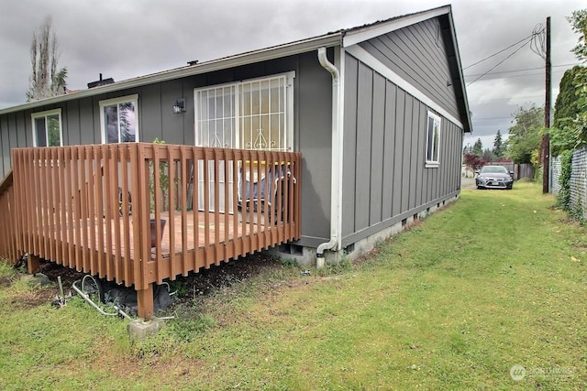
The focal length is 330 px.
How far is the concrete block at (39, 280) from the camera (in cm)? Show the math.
Endpoints: (29, 279), (50, 283)
Physical size ~ 25.5 cm
Apparent size = sqrt((50 - 29)**2 + (283 - 279)**2) = 21 px
Depth = focal length * physical size / apparent size = 330 * 25.5 / 21 = 400.7 cm
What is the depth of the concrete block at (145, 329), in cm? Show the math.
Endpoints: (126, 326), (163, 324)
Physical size ~ 28.6 cm
Apparent size = sqrt((163 - 126)**2 + (326 - 324)**2) = 37 px
Depth = focal length * physical size / apparent size = 330 * 28.6 / 37 = 255.1 cm
